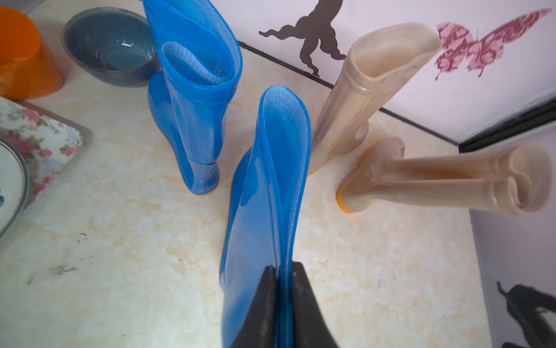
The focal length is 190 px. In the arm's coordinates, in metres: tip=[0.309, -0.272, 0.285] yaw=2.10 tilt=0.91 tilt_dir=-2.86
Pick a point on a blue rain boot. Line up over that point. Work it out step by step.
Blue rain boot: at (192, 90)
Going straight down, the gripper lands at: (280, 276)
Offset right in the image ≈ -0.056 m
Offset up in the image ≈ 0.096 m
Image right, in the arm's axes = (cos(yaw), sin(yaw)) = (cos(2.10), sin(2.10)) = (-0.505, 0.863)
Image up, in the arm's axes = (-sin(yaw), cos(yaw)) = (-0.863, -0.505)
Move = offset right · image right + offset up · image up = -0.056 · (-0.505, 0.863) + 0.096 · (-0.863, -0.505) = (-0.055, -0.097) m
Target = tip + move = (0.309, -0.272) + (-0.055, -0.097) = (0.254, -0.369) m
Length of the move = √((-0.055)² + (-0.097)²) = 0.112 m
Lined up before the move (within 0.02 m)? 0.112 ≥ 0.02, so no
